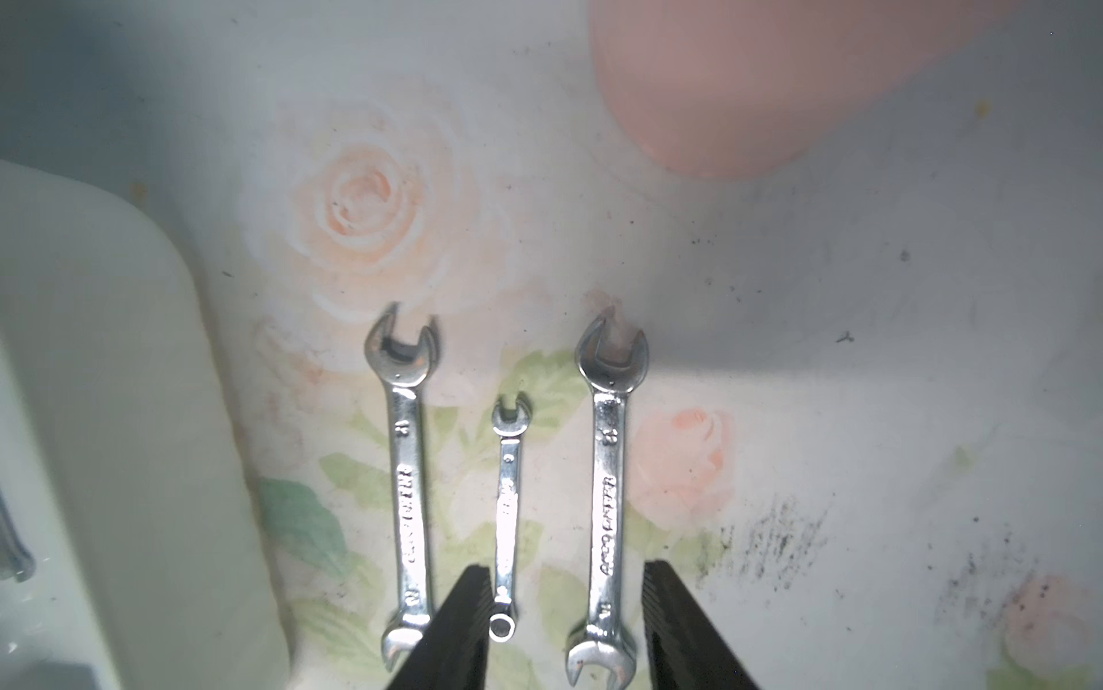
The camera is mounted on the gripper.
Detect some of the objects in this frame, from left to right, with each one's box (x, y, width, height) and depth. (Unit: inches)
- silver wrench: [364, 304, 73, 366], 5.8 in
- silver wrench: [489, 397, 42, 245], 6.6 in
- silver wrench: [566, 316, 83, 374], 6.6 in

